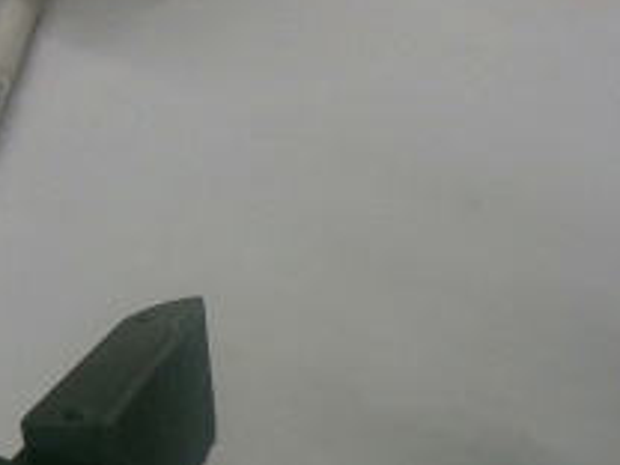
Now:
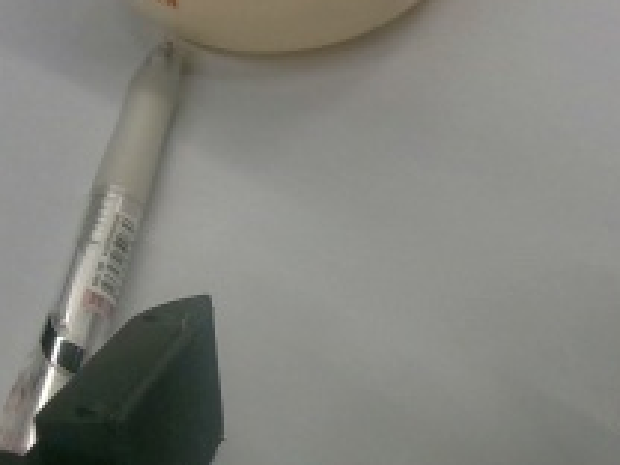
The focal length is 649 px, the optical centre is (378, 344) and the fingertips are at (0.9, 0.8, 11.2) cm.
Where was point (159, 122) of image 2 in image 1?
[24, 23]
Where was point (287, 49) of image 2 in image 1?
out of view
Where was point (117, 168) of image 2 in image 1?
out of view
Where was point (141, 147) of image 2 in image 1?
[9, 35]
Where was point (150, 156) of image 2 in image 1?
[17, 45]
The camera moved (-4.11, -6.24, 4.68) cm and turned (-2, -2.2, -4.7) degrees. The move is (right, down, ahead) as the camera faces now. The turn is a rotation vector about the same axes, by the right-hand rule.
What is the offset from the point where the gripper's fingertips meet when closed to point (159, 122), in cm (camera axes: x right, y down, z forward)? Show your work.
In image 1: (24, 23)
Lens distortion: small
Without the rotation = (24, 23) rotated by (2, 2.2, 4.7) degrees = (78, -26)
Parallax in y = -26 - 122 = -148 px
Pixels from centre = -26 - 344 = -370 px
Depth = (focal length * move down - pixels from centre * move ahead) / parallax = (649 * (-6.24) - (-370) * 4.68) / (-148) = (-4049.76 - (-1731.6)) / (-148) = -2318.16 / (-148) = 15.7 cm
Right of the camera = (x - centre x) * depth / focal length = (159 - 378) * 15.7 / 649 = -5.3 cm
Down from the camera = (y - centre y) * depth / focal length = (122 - 344) * 15.7 / 649 = -5.4 cm
Offset = (right, down, depth) - fingertips = (-5.3, -5.4, 15.7) - (0.9, 0.8, 11.2) = (-6.2, -6.2, 4.5) cm
Between the fingers? no
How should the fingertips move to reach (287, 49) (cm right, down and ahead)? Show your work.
In image 1: out of view, so can't triangulate
Depth ≈ 16.1 cm
Right of the camera = (x - centre x) * depth / focal length = (287 - 378) * 16.1 / 649 = -2.3 cm
Down from the camera = (y - centre y) * depth / focal length = (49 - 344) * 16.1 / 649 = -7.3 cm
Offset = (right, down, depth) - fingertips = (-2.3, -7.3, 16.1) - (0.9, 0.8, 11.2) = (-3.2, -8.1, 4.9) cm
Between the fingers? no
